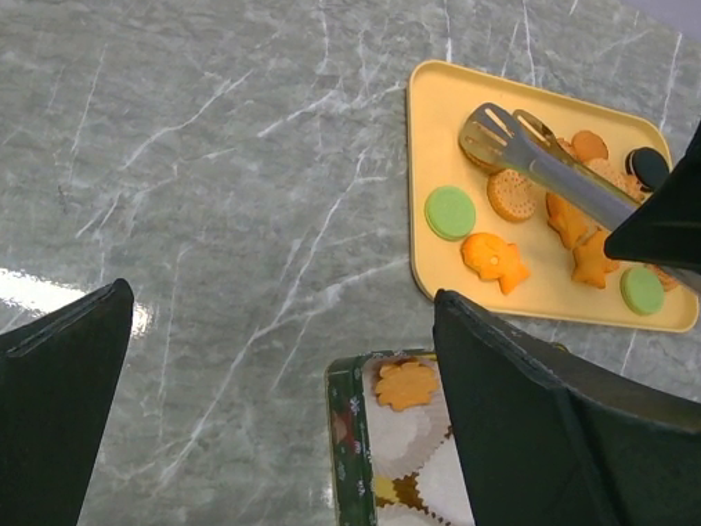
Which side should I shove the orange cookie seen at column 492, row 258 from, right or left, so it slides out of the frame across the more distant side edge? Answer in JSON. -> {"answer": "right"}
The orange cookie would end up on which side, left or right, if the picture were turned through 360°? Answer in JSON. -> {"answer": "right"}
